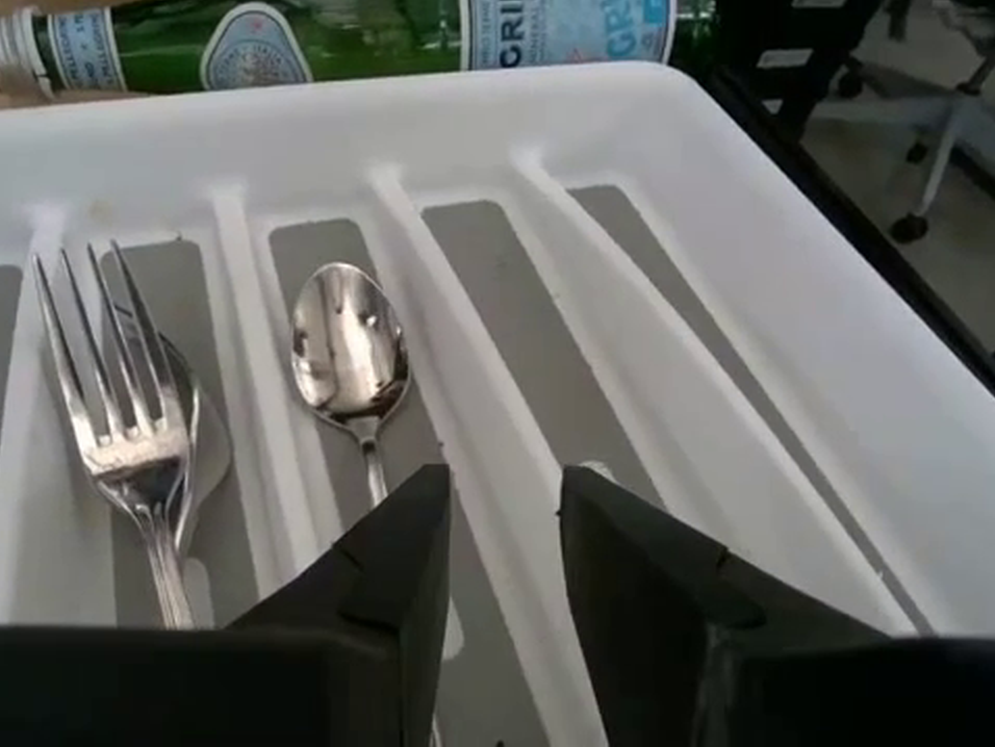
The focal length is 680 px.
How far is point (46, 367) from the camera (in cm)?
18.0
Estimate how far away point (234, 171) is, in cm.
24.4
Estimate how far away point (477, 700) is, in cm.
15.9
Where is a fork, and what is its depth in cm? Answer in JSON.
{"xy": [132, 454], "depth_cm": 17.0}
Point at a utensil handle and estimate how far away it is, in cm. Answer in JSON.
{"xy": [155, 527], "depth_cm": 16.5}
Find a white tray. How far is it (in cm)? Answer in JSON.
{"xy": [829, 448], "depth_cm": 21.2}
